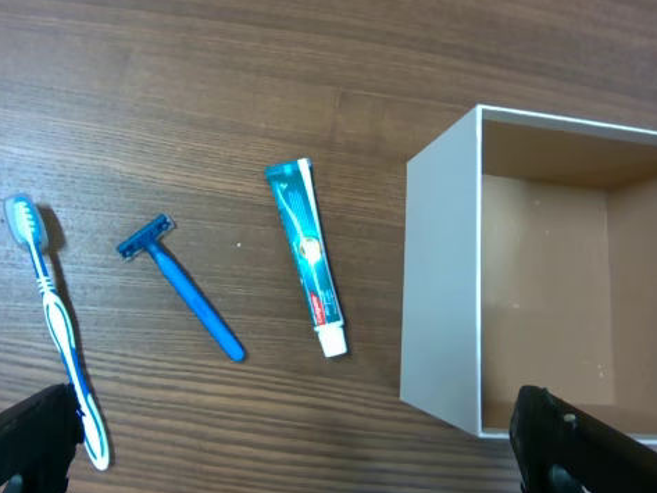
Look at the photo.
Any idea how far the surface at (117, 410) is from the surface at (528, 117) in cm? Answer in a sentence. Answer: A string stretched from the surface at (117, 410) to the surface at (528, 117) would measure 32.0 cm.
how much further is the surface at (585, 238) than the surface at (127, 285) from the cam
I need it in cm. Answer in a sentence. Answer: The distance from the camera to the surface at (585, 238) minus the distance to the surface at (127, 285) comes out to 8.8 cm.
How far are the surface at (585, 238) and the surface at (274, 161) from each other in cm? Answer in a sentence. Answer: The Euclidean distance from the surface at (585, 238) to the surface at (274, 161) measures 26.7 cm.
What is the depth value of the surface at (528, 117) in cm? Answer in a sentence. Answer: Measured from the camera, the surface at (528, 117) is 27.7 cm away.
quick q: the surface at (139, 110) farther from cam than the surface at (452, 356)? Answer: yes
